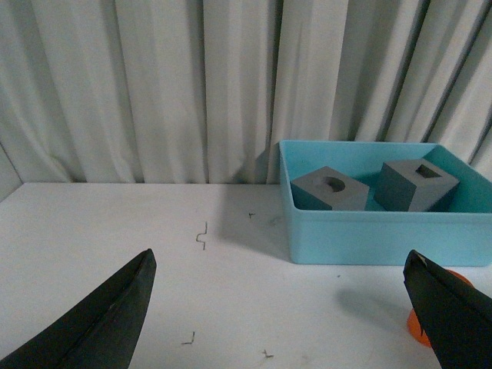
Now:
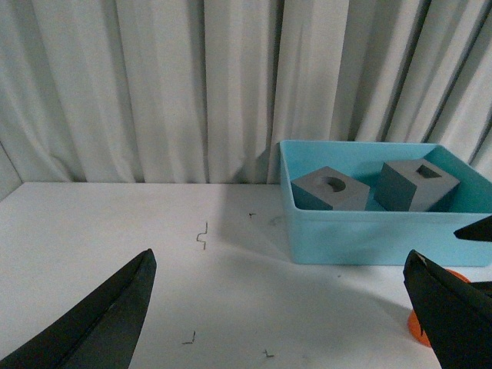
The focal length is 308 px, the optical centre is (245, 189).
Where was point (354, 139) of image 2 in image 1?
[353, 139]
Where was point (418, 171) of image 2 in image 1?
[418, 170]
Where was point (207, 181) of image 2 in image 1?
[207, 182]
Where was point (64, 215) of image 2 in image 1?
[63, 216]
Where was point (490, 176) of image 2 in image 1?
[489, 175]
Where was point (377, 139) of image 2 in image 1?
[376, 139]
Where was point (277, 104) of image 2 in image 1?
[277, 104]
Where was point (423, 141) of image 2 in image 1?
[423, 140]
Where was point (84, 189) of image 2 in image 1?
[84, 189]
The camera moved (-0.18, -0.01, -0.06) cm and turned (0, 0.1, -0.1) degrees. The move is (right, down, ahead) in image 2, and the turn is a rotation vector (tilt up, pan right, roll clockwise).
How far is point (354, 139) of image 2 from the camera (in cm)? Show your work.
Match in image 1: (353, 139)
Lens distortion: small
With the camera's turn undone = (353, 139) rotated by (0, -0.1, 0.1) degrees = (352, 139)
Parallax in x = 352 − 354 = -2 px, too small to triangulate
Depth by eye ≈ 61.1 cm
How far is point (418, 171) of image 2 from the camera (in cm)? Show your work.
Match in image 1: (418, 170)
Lens distortion: small
With the camera's turn undone = (418, 170) rotated by (0, -0.1, 0.1) degrees = (417, 170)
Parallax in x = 417 − 418 = -1 px, too small to triangulate
Depth by eye ≈ 55.4 cm
